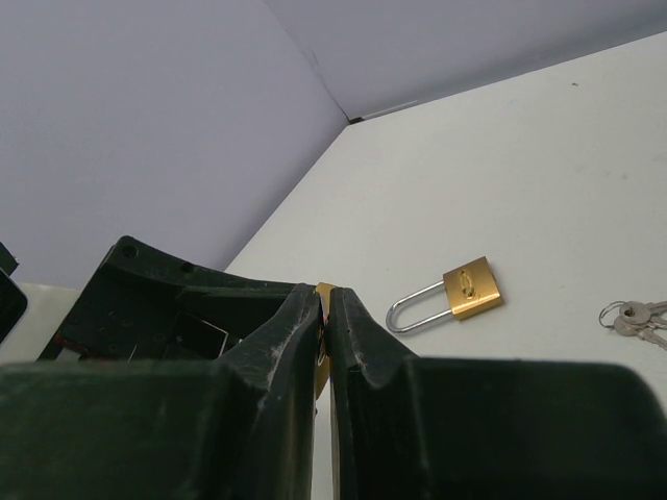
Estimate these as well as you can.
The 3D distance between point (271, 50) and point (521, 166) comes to 625mm.
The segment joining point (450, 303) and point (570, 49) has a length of 480mm.
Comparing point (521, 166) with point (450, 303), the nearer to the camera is point (450, 303).
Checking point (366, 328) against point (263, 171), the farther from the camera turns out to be point (263, 171).
